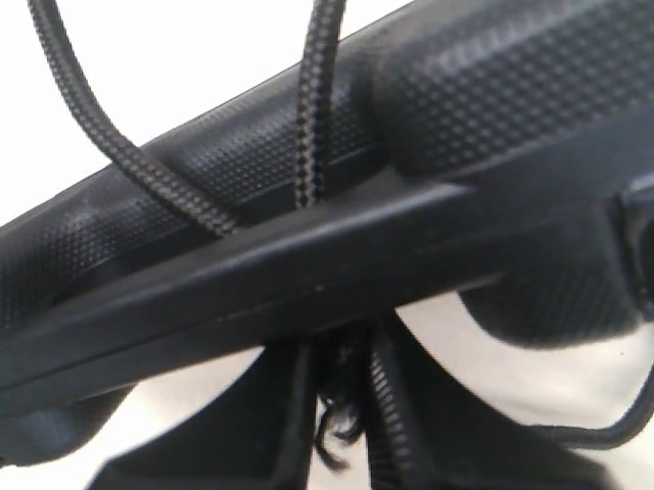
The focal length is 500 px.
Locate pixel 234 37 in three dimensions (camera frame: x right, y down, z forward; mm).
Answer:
(-65, -133, 359)

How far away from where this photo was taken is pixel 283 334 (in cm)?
9.0

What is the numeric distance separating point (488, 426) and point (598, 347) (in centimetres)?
17.8

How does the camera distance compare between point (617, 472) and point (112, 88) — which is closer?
point (617, 472)

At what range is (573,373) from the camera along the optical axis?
21.8cm

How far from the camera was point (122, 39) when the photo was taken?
1.369ft

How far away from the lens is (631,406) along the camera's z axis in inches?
8.04

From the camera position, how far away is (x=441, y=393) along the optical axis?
78mm

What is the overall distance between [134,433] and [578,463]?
0.310 m

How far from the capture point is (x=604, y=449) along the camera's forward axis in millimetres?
205

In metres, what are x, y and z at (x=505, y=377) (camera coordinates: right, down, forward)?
(0.081, 0.069, 0.229)

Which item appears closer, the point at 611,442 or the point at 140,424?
the point at 611,442

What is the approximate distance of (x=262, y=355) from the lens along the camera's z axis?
91 millimetres

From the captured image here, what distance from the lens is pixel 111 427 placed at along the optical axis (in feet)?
1.051

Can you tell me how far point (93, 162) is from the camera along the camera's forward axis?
390 mm

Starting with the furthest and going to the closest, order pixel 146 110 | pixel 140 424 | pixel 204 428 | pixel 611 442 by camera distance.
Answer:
pixel 146 110, pixel 140 424, pixel 611 442, pixel 204 428

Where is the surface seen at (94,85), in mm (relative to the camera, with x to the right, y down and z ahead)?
(-189, -114, 416)

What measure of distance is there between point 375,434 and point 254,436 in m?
0.044

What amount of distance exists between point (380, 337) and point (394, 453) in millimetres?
25

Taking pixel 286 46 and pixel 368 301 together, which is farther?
pixel 286 46

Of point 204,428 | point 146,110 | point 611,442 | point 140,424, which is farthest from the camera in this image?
point 146,110

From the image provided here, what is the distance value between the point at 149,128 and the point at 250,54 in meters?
0.094

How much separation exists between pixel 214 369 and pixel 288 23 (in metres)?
0.226
